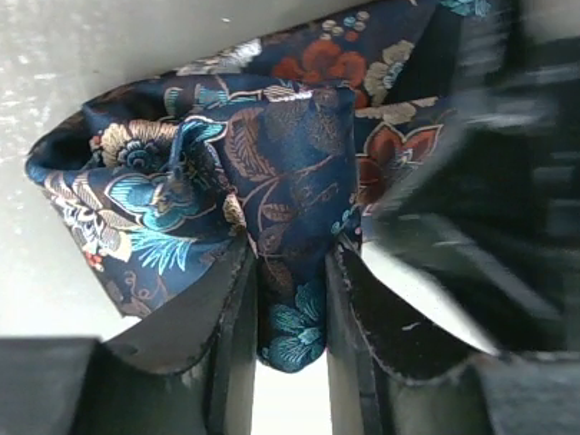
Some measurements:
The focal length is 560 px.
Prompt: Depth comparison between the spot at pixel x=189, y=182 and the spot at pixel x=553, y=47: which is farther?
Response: spot at pixel x=189, y=182

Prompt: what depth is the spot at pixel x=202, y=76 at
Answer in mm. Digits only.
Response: 148

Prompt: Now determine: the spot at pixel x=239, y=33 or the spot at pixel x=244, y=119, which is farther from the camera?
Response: spot at pixel x=239, y=33

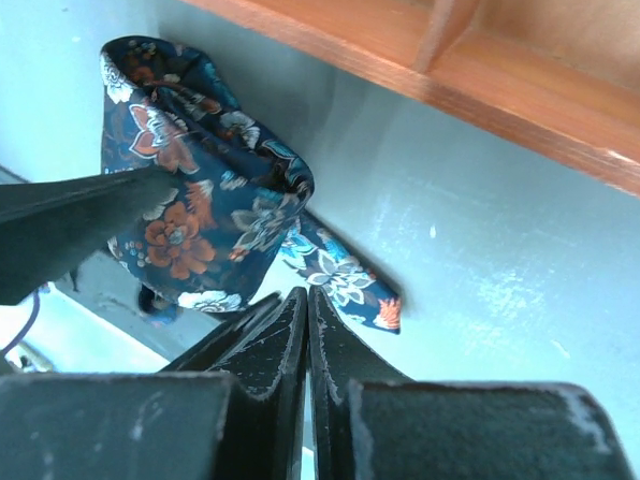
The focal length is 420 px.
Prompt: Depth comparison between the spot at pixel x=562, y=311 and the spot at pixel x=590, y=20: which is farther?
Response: spot at pixel x=562, y=311

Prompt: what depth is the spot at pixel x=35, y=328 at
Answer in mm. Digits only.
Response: 599

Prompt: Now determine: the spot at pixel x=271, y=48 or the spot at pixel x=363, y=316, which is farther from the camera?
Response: spot at pixel x=363, y=316

